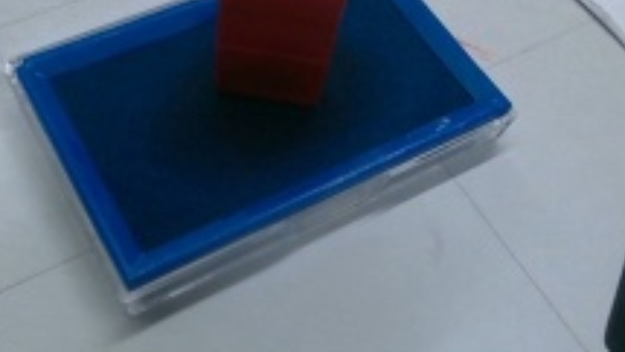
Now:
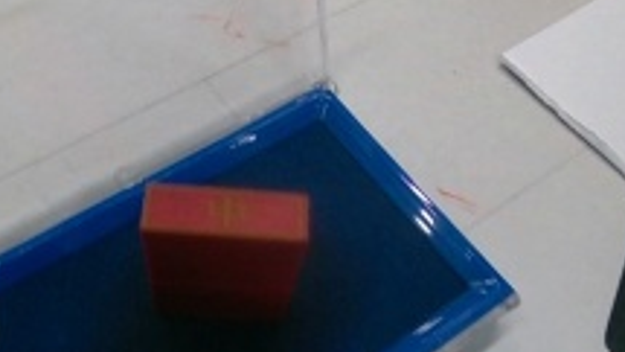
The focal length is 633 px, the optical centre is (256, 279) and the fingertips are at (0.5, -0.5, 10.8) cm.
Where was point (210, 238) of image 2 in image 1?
out of view
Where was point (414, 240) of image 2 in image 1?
[433, 62]
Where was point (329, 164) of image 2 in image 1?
out of view
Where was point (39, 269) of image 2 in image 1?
[124, 52]
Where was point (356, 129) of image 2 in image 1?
out of view
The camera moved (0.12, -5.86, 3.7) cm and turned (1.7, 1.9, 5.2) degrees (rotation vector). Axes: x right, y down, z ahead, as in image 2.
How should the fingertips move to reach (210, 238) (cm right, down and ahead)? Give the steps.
Match in image 1: out of view, so can't triangulate
Depth by eye: about 12.1 cm
Right of the camera = (x - centre x) * depth / focal length = (210 - 256) * 12.1 / 633 = -0.9 cm
Down from the camera = (y - centre y) * depth / focal length = (238 - 279) * 12.1 / 633 = -0.8 cm
Offset = (right, down, depth) - fingertips = (-0.9, -0.8, 12.1) - (0.5, -0.5, 10.8) = (-1.4, -0.3, 1.3) cm
Between the fingers? maybe
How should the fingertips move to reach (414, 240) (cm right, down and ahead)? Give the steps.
Match in image 1: (433, 62)
Lens distortion: small
With the camera's turn undone = (433, 62) rotated by (-1.7, -1.9, -5.2) degrees = (390, 71)
Parallax in y = 71 - 240 = -169 px
Pixels from centre = 71 - 279 = -208 px
Depth = (focal length * move down - pixels from centre * move ahead) / parallax = (633 * (-5.86) - (-208) * 3.7) / (-169) = (-3709.38 - (-769.6)) / (-169) = -2939.78 / (-169) = 17.4 cm
Right of the camera = (x - centre x) * depth / focal length = (414 - 256) * 17.4 / 633 = 4.3 cm
Down from the camera = (y - centre y) * depth / focal length = (240 - 279) * 17.4 / 633 = -1.1 cm
Offset = (right, down, depth) - fingertips = (4.3, -1.1, 17.4) - (0.5, -0.5, 10.8) = (3.8, -0.6, 6.6) cm
Between the fingers? no
